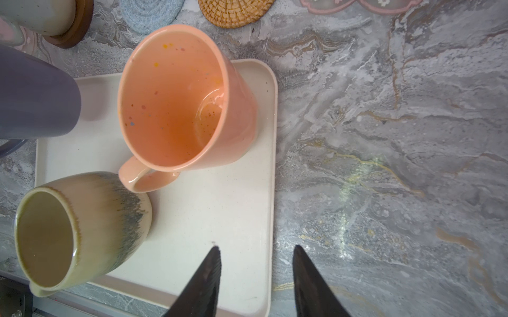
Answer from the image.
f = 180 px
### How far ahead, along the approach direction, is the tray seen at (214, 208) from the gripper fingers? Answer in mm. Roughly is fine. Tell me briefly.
Roughly 99 millimeters ahead of the tips.

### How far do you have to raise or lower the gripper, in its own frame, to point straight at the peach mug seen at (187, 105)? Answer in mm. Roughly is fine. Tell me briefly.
Approximately 46 millimeters up.

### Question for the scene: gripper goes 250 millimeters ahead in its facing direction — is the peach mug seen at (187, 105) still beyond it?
Nope

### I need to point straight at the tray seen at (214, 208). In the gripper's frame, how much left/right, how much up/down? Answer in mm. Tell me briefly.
Go 46 millimeters left and 60 millimeters down.

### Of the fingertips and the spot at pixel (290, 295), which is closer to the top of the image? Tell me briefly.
The fingertips are closer to the top edge than the spot at pixel (290, 295).

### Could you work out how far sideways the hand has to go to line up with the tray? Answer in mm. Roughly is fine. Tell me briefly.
From here, 46 millimeters left.

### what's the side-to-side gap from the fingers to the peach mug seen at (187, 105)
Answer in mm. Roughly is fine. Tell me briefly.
Best guess: 69 millimeters left.

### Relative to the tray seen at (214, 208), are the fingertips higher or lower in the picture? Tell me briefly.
In the picture, the fingertips appear lower than the tray seen at (214, 208).

